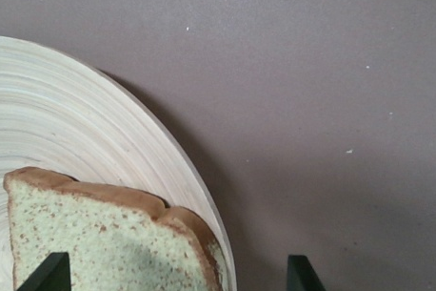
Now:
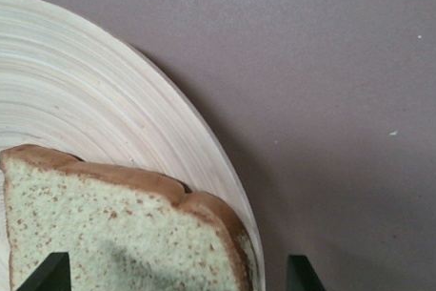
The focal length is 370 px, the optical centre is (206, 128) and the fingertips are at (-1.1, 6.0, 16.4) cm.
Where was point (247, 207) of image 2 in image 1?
[217, 219]
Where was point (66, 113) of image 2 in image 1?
[62, 139]
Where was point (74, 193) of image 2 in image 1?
[69, 209]
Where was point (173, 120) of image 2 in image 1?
[153, 145]
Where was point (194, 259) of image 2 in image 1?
[172, 265]
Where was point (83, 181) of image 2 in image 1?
[76, 199]
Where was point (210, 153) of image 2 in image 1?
[184, 173]
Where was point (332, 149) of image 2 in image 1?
[296, 166]
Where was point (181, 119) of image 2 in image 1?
[159, 144]
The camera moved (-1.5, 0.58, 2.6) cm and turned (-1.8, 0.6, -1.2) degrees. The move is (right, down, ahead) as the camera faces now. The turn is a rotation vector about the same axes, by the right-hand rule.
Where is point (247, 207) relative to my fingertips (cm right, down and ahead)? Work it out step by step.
Match in image 1: (217, 219)
Lens distortion: small
Corrected for the turn = (217, 219) rotated by (1.8, -0.6, 1.2) degrees = (211, 207)
Shift in x = 211 - 247 = -36 px
Pixels from centre = 211 - 206 = 5 px
Depth = (focal length · move right - pixels from centre · move ahead) / shift = (370 · (-1.5) - 5 · 2.6) / (-36) = (-555 - 13) / (-36) = -568 / (-36) = 15.8 cm
Right of the camera = (x - centre x) · depth / focal length = (247 - 206) · 15.8 / 370 = 1.8 cm
Down from the camera = (y - centre y) · depth / focal length = (207 - 128) · 15.8 / 370 = 3.4 cm
From the fingertips = (right, down, depth) - fingertips = (1.8, 3.4, 15.8) - (-1.1, 6.0, 16.4) = (2.9, -2.6, -0.6) cm
Between the fingers? no
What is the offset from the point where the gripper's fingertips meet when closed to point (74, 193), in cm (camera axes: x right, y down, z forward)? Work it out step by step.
Match in image 1: (69, 209)
Lens distortion: small
Corrected for the turn = (69, 209) rotated by (1.8, -0.6, 1.2) degrees = (64, 194)
Shift in x = 64 - 74 = -10 px
Pixels from centre = 64 - 206 = -142 px
Depth = (focal length · move right - pixels from centre · move ahead) / shift = (370 · (-1.5) - (-142) · 2.6) / (-10) = (-555 - (-369.2)) / (-10) = -185.8 / (-10) = 18.6 cm
Right of the camera = (x - centre x) · depth / focal length = (74 - 206) · 18.6 / 370 = -6.6 cm
Down from the camera = (y - centre y) · depth / focal length = (193 - 128) · 18.6 / 370 = 3.3 cm
From the fingertips = (right, down, depth) - fingertips = (-6.6, 3.3, 18.6) - (-1.1, 6.0, 16.4) = (-5.5, -2.7, 2.2) cm
Between the fingers? no
